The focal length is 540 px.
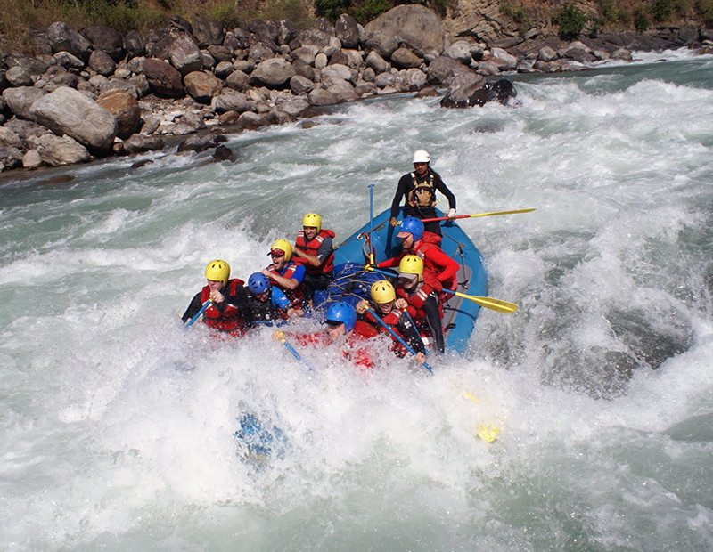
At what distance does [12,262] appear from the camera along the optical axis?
7387 millimetres

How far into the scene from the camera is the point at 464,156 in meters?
9.42

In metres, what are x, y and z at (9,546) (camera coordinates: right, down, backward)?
(-2.17, 1.69, -3.36)

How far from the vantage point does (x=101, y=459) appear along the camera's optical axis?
3.90 metres

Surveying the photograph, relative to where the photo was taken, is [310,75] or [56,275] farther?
[310,75]

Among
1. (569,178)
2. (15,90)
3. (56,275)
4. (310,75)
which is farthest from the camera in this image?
(310,75)

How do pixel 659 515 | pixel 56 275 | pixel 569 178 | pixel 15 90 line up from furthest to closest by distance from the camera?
1. pixel 15 90
2. pixel 569 178
3. pixel 56 275
4. pixel 659 515

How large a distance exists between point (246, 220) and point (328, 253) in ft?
9.56

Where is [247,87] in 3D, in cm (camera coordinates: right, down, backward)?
(-324, -560, -1593)

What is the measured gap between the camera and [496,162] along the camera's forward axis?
9.17 m

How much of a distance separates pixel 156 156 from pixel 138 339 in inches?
307

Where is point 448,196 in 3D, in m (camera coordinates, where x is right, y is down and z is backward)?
(1.07, -0.93, -6.24)

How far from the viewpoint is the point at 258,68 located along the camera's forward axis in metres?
16.0

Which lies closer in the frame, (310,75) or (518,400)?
(518,400)

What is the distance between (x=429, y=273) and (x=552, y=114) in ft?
27.0

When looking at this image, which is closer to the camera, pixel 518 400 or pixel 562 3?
pixel 518 400

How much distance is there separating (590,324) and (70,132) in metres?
11.5

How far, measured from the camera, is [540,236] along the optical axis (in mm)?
6719

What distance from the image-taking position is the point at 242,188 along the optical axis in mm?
9570

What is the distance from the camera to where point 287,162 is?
10703 millimetres

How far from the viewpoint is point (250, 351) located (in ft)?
13.9

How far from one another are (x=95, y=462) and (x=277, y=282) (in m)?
2.01

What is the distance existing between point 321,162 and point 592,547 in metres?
8.66
